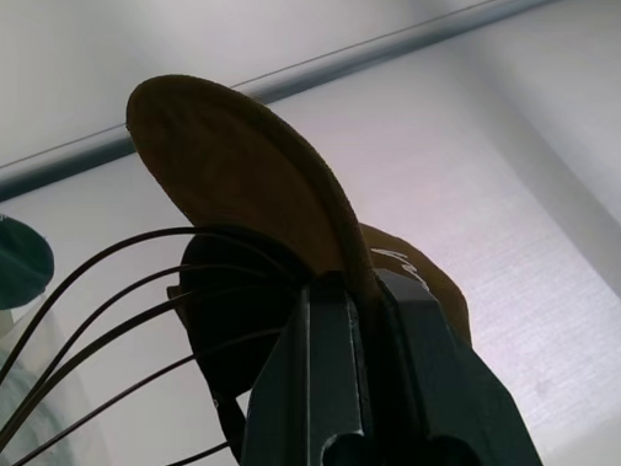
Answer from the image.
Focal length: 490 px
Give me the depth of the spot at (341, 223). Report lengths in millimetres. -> Roughly 88 millimeters from the viewpoint.
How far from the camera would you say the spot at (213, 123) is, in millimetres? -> Its depth is about 116 millimeters.
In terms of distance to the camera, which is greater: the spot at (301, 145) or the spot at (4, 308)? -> Probably the spot at (4, 308).
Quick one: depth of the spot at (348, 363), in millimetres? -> 67 millimeters from the camera.
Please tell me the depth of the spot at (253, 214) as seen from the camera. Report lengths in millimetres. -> It's about 127 millimeters away.
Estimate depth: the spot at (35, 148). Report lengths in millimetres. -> Roughly 784 millimeters from the viewpoint.
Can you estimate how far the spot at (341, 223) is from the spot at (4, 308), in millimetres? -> My estimate is 468 millimeters.
